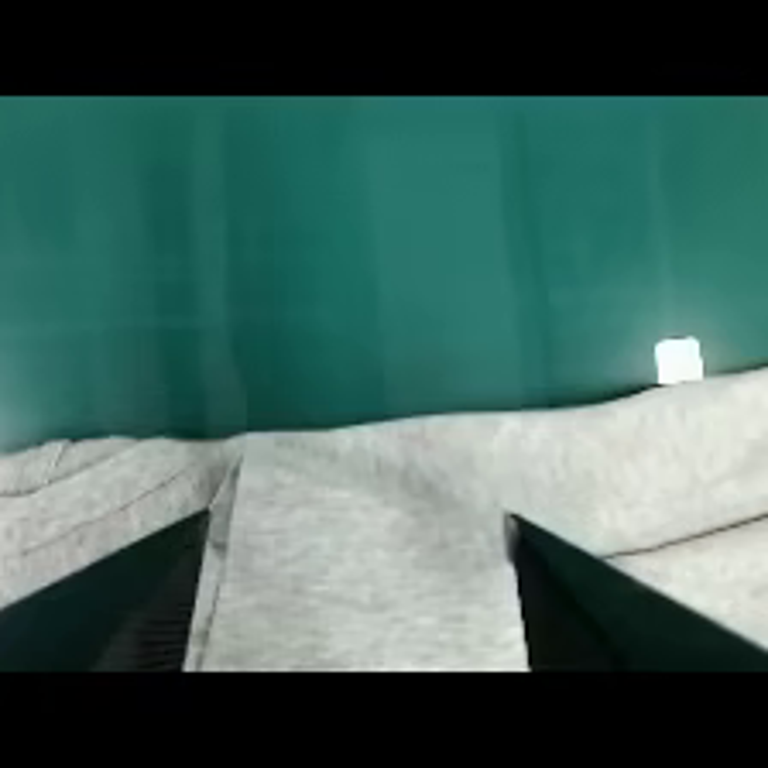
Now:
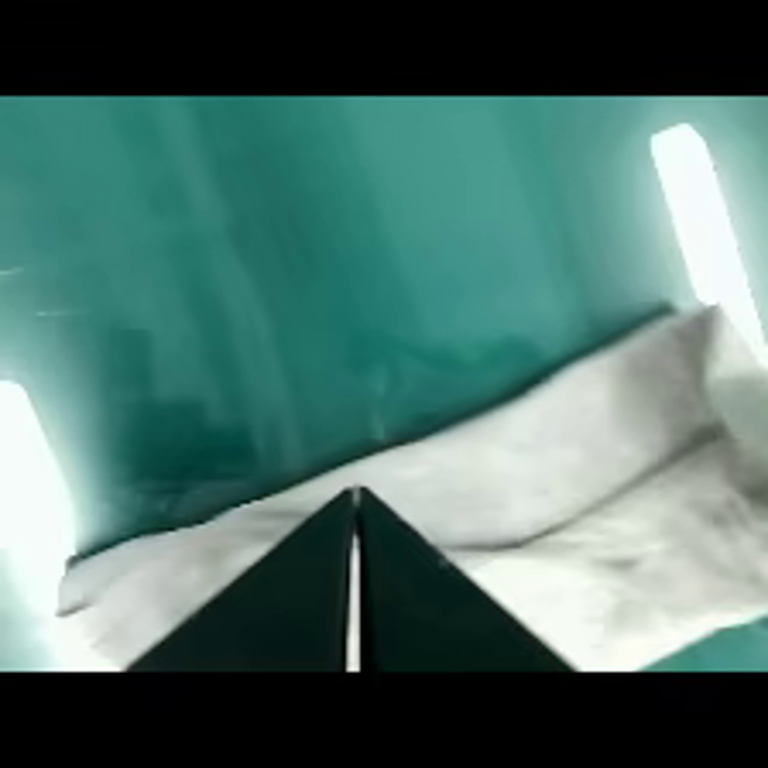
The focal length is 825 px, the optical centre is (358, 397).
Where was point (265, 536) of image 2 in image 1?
[300, 447]
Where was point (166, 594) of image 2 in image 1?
[165, 492]
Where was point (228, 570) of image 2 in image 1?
[245, 480]
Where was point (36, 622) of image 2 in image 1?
out of view
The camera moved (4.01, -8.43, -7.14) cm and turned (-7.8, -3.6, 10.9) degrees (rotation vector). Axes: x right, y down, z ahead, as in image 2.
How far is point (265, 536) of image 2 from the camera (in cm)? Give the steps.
Same point in image 1: (300, 447)
Lens distortion: small
Without the rotation = (300, 447) rotated by (7.8, 3.6, -10.9) degrees = (352, 340)
Shift in y = 340 - 536 = -196 px
Pixels from centre = 340 - 397 = -57 px
Depth = (focal length * move down - pixels from centre * move ahead) / shift = (825 * (-8.43) - (-57) * (-7.14)) / (-196) = (-6954.75 - 406.98) / (-196) = -7361.73 / (-196) = 37.6 cm
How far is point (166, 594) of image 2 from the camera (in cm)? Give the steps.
Same point in image 1: (165, 492)
Lens distortion: small
Without the rotation = (165, 492) rotated by (7.8, 3.6, -10.9) degrees = (231, 409)
Shift in y = 409 - 594 = -185 px
Pixels from centre = 409 - 397 = 12 px
Depth = (focal length * move down - pixels from centre * move ahead) / shift = (825 * (-8.43) - 12 * (-7.14)) / (-185) = (-6954.75 - (-85.68)) / (-185) = -6869.07 / (-185) = 37.1 cm
